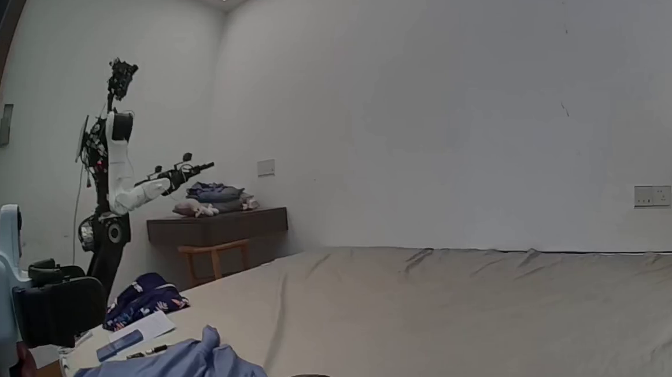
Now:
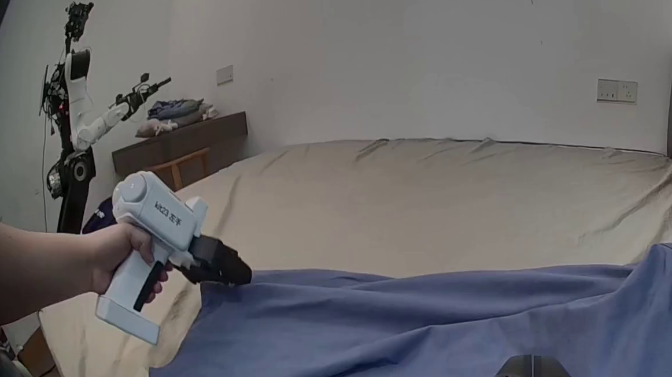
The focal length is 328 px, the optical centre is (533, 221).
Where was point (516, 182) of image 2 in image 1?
[574, 298]
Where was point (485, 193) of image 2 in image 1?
[548, 312]
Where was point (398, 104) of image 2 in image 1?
[442, 214]
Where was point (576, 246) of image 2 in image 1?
[650, 363]
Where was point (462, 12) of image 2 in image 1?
[503, 126]
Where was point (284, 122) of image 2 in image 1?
[326, 223]
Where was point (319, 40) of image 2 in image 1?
[363, 146]
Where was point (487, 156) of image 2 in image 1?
[537, 269]
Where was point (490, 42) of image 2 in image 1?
[531, 155]
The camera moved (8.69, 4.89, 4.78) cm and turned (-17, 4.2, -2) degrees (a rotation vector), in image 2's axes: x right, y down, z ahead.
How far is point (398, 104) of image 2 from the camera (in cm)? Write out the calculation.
Same point in image 1: (442, 214)
Lens distortion: too large to triangulate
Depth ~ 134.4 cm
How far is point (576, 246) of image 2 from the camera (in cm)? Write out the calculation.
Same point in image 1: (650, 363)
Lens distortion: too large to triangulate
Depth ~ 52.9 cm
